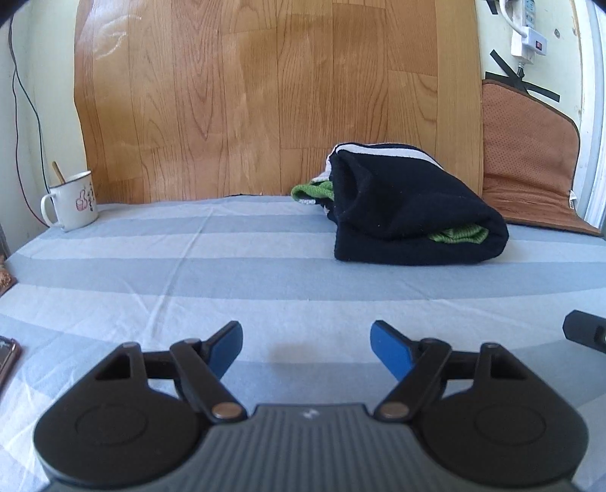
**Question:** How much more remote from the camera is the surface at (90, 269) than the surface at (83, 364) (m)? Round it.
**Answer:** 0.11 m

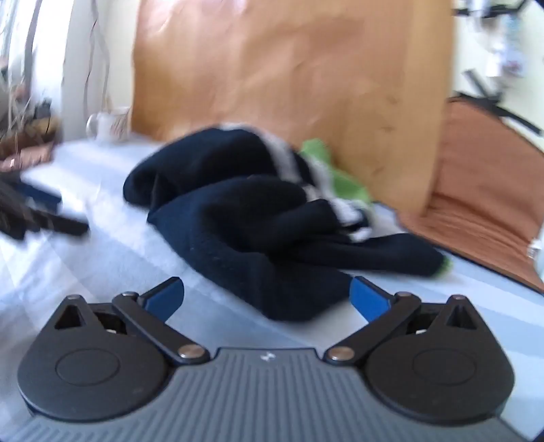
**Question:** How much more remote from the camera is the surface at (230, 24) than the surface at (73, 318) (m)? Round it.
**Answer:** 0.35 m

